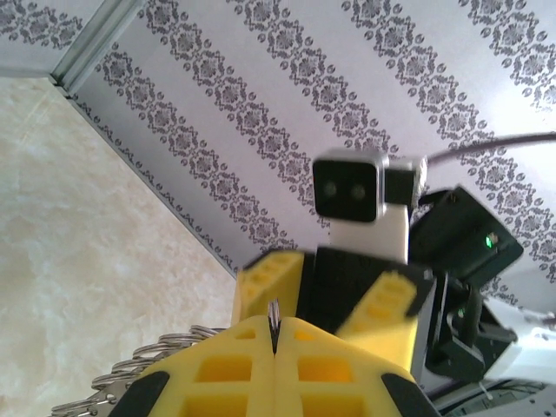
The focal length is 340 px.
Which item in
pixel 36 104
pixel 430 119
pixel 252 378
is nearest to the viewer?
pixel 252 378

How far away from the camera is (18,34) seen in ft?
1.661

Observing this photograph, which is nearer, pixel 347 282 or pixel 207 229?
pixel 347 282

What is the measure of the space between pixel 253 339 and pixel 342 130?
22.84 inches

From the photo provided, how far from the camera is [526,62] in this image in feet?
1.760

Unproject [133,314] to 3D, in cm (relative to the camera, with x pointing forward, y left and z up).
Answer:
(41.6, 17.0, -12.6)

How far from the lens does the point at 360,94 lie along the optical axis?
59.1 cm

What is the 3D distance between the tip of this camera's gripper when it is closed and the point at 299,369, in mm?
23

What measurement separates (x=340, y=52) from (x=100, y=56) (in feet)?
1.455

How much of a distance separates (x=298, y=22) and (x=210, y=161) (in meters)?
0.293

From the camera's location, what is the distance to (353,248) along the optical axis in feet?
0.729

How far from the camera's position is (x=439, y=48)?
549 mm

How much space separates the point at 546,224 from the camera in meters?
0.615

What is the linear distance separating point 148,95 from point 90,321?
444 mm

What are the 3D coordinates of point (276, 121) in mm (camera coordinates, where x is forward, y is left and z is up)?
(629, -8, 166)

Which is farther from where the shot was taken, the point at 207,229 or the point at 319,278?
the point at 207,229

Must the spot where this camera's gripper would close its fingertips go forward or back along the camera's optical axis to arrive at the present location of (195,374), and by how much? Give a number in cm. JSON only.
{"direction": "back", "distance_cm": 2.8}

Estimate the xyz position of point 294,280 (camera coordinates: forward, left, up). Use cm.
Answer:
(20.2, -1.3, -4.1)

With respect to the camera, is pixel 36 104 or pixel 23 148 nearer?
pixel 23 148

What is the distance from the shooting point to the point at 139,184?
595 mm

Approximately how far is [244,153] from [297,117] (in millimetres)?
121

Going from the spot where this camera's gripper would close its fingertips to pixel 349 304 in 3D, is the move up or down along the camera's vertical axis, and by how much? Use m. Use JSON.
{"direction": "down", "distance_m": 0.023}

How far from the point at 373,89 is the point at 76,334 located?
557 mm

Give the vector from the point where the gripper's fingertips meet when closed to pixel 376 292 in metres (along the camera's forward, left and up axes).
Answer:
(0.072, -0.050, -0.005)

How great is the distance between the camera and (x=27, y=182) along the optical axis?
1.361 feet

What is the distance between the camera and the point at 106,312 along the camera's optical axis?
0.388 meters

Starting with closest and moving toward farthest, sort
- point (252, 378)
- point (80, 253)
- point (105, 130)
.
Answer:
point (252, 378)
point (80, 253)
point (105, 130)
